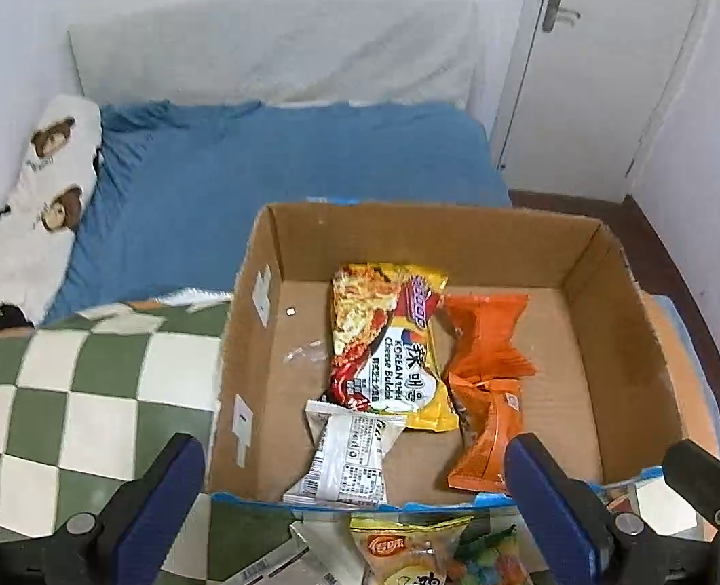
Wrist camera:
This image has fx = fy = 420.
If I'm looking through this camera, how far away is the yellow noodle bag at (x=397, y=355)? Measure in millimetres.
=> 342 millimetres
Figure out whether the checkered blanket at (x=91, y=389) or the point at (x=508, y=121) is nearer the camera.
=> The checkered blanket at (x=91, y=389)
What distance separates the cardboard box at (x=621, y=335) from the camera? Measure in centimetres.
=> 32.8 centimetres
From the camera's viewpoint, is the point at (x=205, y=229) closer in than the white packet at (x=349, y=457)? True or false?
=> False
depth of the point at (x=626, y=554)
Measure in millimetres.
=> 57 millimetres
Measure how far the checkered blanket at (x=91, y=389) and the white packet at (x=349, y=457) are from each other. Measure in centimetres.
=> 24.7 centimetres
